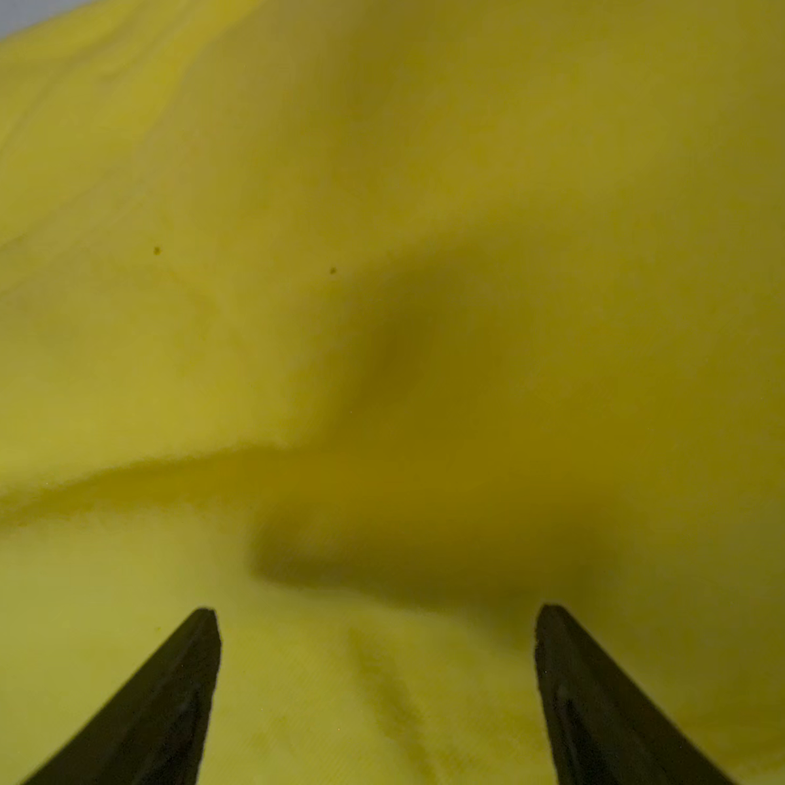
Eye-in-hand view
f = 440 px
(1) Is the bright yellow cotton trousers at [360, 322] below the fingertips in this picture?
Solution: no
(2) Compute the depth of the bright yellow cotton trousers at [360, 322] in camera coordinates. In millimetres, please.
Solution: 118 mm
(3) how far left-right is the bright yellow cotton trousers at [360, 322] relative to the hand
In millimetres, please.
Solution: 3 mm to the left
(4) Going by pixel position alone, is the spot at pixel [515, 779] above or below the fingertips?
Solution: below
